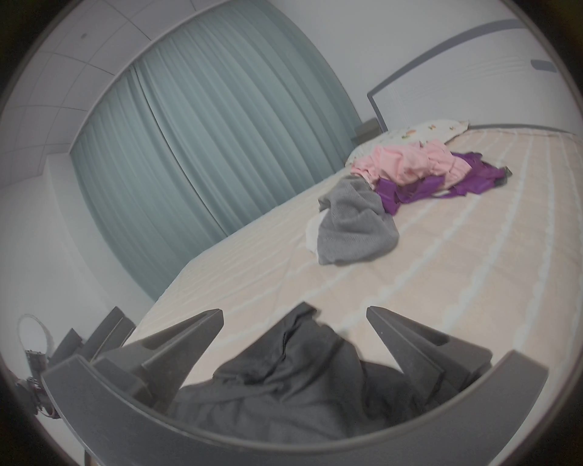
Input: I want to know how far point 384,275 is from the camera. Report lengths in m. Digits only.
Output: 0.191
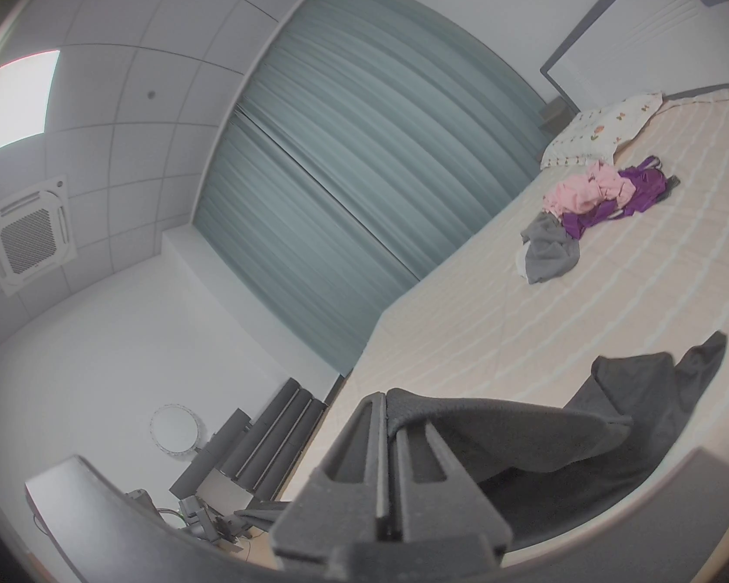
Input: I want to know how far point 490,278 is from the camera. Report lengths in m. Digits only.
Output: 0.736
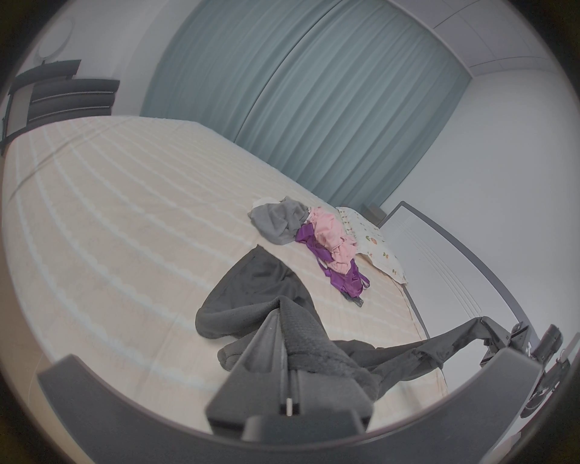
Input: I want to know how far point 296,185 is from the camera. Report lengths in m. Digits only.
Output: 1.189
